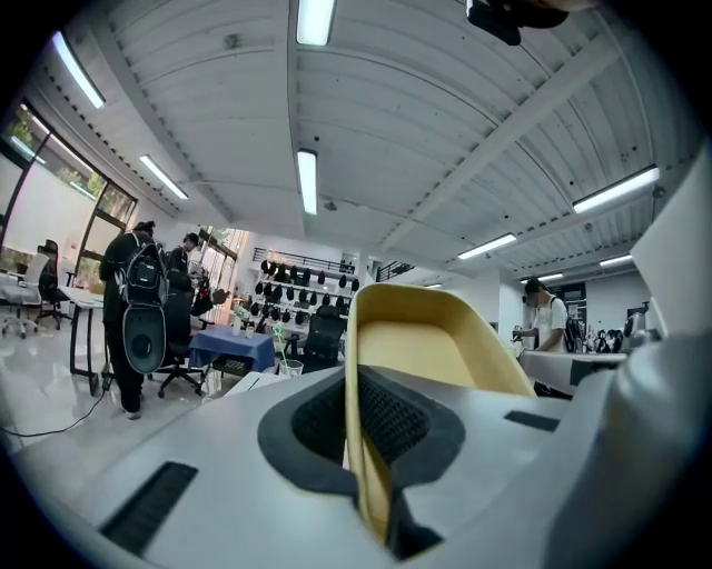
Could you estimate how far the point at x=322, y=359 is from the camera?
From the viewpoint of this photo, the point at x=322, y=359 is 2.043 m away.
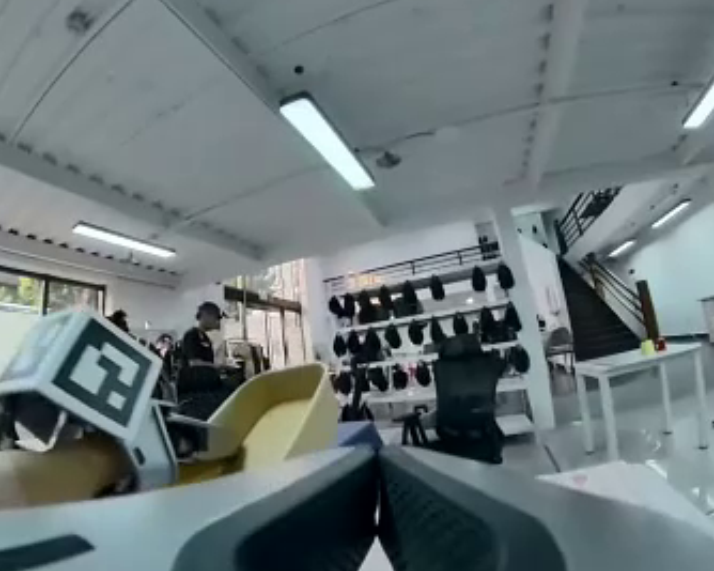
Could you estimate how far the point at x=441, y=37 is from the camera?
From the viewpoint of this photo, the point at x=441, y=37 is 1.717 m away.
